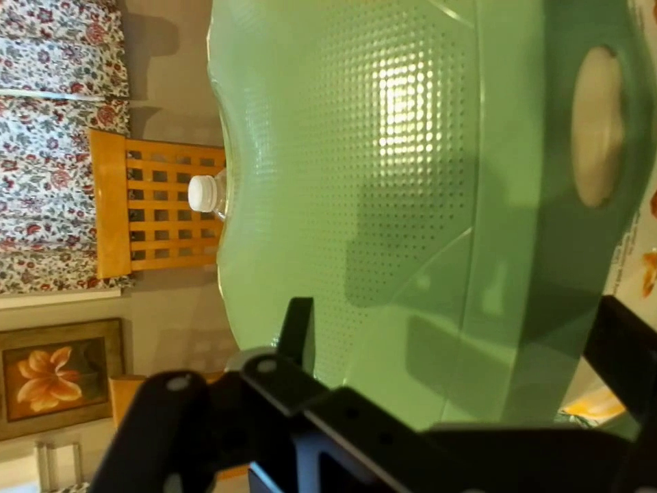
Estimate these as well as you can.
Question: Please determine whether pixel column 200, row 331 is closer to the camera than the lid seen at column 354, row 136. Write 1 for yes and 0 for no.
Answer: 0

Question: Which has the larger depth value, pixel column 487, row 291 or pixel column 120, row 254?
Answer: Pixel column 120, row 254.

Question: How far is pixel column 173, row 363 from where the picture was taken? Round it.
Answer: 1.7 meters.

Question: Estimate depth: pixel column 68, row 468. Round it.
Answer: 1.6 meters.

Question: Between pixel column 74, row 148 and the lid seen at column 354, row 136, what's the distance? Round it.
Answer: 1.6 meters.

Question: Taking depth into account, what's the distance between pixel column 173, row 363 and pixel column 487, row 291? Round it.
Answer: 1.7 meters.

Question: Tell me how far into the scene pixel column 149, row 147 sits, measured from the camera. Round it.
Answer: 1.5 meters.

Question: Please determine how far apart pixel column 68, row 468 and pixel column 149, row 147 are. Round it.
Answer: 1.0 meters.

